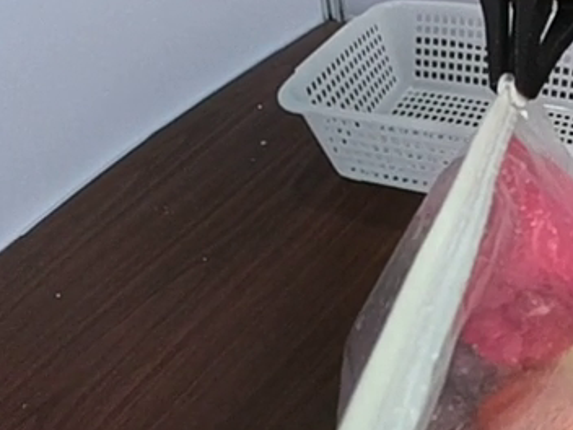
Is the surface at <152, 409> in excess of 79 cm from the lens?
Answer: no
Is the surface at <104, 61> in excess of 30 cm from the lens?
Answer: yes
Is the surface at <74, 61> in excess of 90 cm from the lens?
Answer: no
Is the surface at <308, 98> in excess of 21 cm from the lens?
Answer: yes
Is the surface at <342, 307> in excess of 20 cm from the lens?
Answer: yes
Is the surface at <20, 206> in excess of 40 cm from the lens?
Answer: yes
